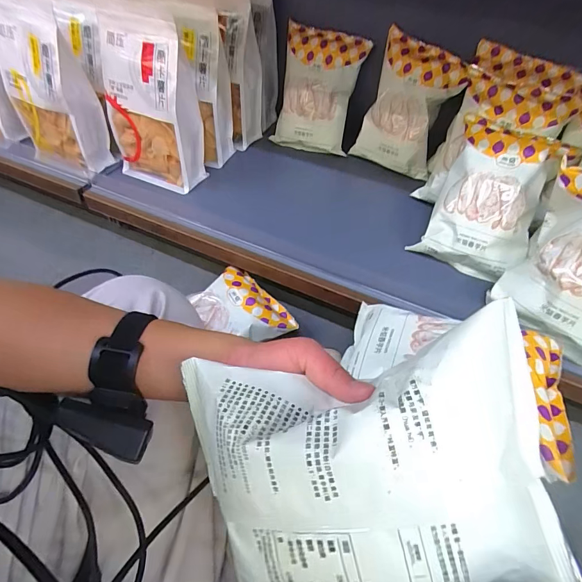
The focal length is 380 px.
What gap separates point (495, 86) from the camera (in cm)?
54.6

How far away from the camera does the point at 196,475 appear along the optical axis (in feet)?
1.149

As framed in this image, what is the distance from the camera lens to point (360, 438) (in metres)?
0.192

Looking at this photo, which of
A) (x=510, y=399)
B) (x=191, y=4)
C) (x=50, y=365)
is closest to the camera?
(x=510, y=399)

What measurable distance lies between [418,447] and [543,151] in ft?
1.549

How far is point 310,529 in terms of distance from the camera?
20.1 centimetres

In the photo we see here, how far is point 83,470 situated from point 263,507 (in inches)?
7.19

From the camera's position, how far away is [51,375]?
28.7 centimetres

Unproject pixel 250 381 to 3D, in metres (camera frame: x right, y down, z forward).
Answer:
(-0.027, 0.060, 0.251)

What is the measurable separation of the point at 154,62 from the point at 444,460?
66.8 centimetres

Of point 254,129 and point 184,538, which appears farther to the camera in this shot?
point 254,129

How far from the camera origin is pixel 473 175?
52.3 cm

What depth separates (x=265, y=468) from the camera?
8.18 inches

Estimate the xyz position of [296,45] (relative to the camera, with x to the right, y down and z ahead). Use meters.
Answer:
(0.010, -0.462, 0.711)

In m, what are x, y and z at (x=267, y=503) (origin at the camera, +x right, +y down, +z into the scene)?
(-0.013, 0.118, 0.211)

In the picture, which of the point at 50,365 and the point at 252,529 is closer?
the point at 252,529

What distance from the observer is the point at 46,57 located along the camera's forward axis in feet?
1.914

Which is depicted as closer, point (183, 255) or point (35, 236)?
point (183, 255)

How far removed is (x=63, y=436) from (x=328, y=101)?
0.678 metres

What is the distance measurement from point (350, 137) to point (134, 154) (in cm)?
41.2

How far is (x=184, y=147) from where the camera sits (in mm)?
645

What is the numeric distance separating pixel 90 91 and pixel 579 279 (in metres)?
0.805

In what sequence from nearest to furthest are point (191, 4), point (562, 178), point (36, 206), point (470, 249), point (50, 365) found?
point (50, 365) < point (562, 178) < point (470, 249) < point (191, 4) < point (36, 206)
